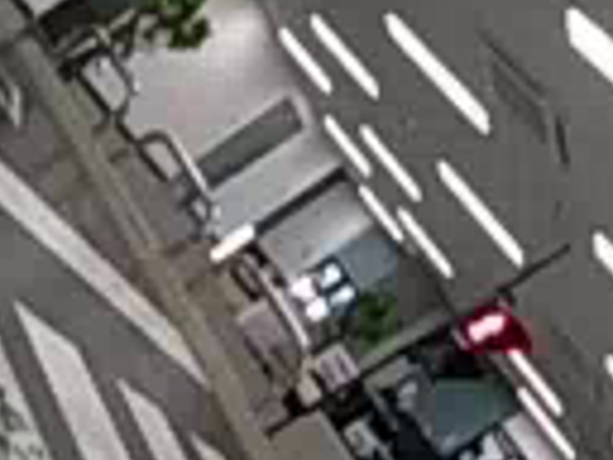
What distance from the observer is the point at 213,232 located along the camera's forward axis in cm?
851.2

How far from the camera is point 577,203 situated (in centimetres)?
681.1

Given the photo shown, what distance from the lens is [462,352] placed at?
23.364ft

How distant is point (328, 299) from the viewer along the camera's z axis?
8801 millimetres

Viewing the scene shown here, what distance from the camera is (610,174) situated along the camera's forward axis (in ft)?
19.827

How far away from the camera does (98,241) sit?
6788 millimetres

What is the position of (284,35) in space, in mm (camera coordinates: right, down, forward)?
(-200, -1587, 8558)

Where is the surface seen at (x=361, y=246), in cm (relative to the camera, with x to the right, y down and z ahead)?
(41.6, 13.5, 881.8)

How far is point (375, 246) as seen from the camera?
8.838 metres

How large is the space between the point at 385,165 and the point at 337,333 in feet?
4.738

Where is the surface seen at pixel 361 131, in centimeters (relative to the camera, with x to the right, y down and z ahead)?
(41.3, -80.3, 866.2)

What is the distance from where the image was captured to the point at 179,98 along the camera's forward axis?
839.5 cm

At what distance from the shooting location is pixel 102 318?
211.78 inches
